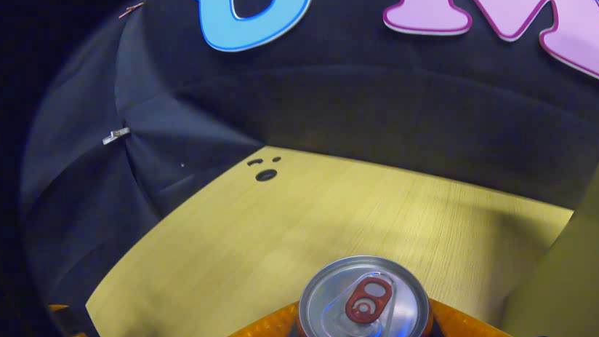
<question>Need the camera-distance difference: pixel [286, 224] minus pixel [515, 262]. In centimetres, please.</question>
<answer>approximately 20.9 cm</answer>
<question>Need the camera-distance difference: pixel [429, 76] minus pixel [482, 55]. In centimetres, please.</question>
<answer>approximately 7.7 cm</answer>
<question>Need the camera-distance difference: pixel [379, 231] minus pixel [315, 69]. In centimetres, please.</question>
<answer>approximately -5.6 cm</answer>
